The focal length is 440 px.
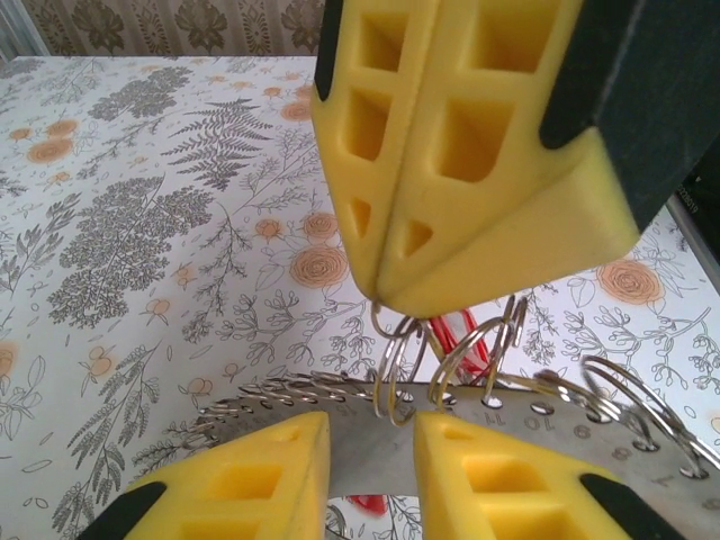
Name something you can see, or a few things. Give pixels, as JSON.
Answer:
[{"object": "keyring", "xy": [529, 414]}]

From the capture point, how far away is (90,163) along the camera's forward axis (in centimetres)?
39.2

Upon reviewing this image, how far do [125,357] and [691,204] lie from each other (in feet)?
1.32

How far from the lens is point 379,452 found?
116 millimetres

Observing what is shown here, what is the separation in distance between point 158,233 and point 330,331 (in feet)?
0.53

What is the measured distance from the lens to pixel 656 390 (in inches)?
9.09

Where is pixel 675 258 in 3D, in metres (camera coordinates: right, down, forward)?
(0.211, -0.008, 0.294)

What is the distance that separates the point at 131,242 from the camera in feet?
1.05

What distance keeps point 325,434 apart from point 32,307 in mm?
281

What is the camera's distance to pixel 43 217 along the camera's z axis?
1.123 ft

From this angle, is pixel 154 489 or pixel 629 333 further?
pixel 629 333

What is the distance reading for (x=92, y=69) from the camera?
532 millimetres

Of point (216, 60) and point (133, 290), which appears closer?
point (133, 290)

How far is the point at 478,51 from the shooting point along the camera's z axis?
0.185ft

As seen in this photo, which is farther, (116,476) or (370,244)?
(116,476)

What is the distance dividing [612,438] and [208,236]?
0.941ft

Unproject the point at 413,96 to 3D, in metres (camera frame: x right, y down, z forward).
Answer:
(0.007, -0.024, 0.061)

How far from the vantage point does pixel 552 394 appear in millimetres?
103
